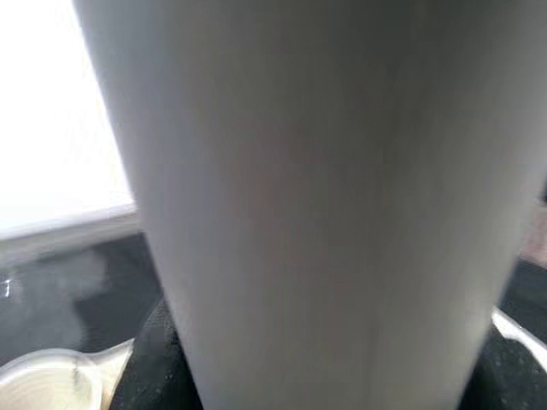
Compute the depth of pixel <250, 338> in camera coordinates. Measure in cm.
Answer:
~5.8 cm
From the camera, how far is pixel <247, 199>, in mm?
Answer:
~46 mm
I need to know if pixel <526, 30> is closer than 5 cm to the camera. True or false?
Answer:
True
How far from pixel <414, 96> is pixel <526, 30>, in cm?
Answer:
~1.2 cm
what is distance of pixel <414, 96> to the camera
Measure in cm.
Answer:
~3.8 cm
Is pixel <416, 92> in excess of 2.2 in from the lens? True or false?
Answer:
False
